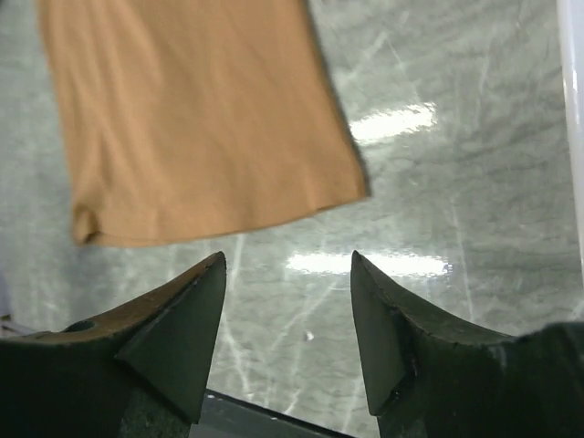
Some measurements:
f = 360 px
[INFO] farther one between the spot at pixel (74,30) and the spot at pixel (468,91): the spot at pixel (74,30)
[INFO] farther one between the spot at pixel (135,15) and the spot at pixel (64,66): the spot at pixel (64,66)
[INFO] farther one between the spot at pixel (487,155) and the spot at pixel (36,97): the spot at pixel (36,97)
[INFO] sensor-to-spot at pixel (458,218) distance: 19.5 cm
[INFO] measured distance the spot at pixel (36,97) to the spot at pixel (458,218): 53.6 cm
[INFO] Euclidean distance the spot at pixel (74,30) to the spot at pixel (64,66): 4.7 cm
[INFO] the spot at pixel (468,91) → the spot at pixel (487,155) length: 3.4 cm
